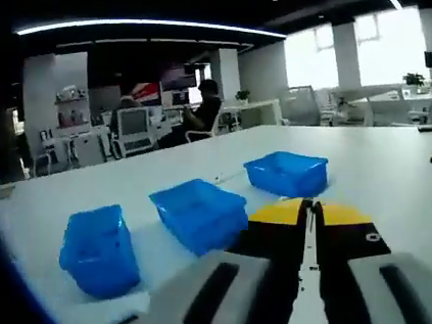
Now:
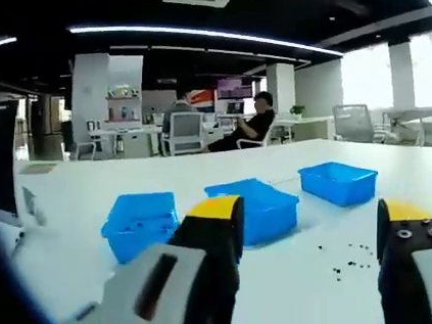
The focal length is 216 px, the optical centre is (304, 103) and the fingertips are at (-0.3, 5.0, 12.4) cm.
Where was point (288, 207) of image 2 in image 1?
[236, 210]
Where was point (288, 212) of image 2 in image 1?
[237, 214]
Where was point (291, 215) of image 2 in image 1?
[241, 217]
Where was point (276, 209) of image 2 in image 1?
[224, 213]
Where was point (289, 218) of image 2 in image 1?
[239, 221]
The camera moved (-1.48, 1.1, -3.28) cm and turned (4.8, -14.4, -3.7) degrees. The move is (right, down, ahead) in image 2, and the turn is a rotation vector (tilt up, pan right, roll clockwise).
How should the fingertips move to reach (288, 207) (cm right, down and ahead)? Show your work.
Match in image 1: (236, 210)
Lens distortion: too large to triangulate
Depth ~ 32.2 cm
Right of the camera ~ -2.6 cm
Down from the camera ~ 17.1 cm
Offset = (right, down, depth) - fingertips = (-2.6, 17.1, 32.2) - (-0.3, 5.0, 12.4) = (-2.3, 12.1, 19.8) cm
Between the fingers? no
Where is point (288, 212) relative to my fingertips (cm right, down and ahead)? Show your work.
Match in image 1: (237, 214)
Lens distortion: too large to triangulate
Depth ~ 32.1 cm
Right of the camera ~ -2.6 cm
Down from the camera ~ 17.8 cm
Offset = (right, down, depth) - fingertips = (-2.6, 17.8, 32.1) - (-0.3, 5.0, 12.4) = (-2.3, 12.8, 19.7) cm
Between the fingers? no
